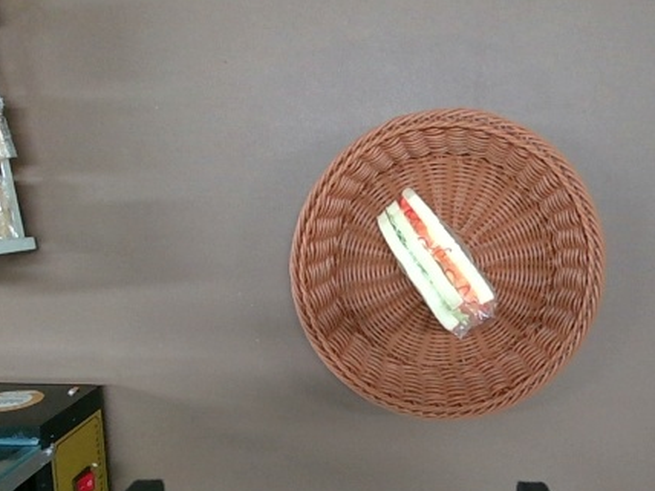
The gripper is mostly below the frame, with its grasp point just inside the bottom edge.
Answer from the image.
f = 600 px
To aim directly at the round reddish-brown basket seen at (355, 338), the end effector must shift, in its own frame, down.
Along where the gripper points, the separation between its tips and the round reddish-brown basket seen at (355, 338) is 43.8 cm.
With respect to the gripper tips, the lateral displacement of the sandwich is 5.3 cm to the right.
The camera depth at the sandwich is 51.3 cm.
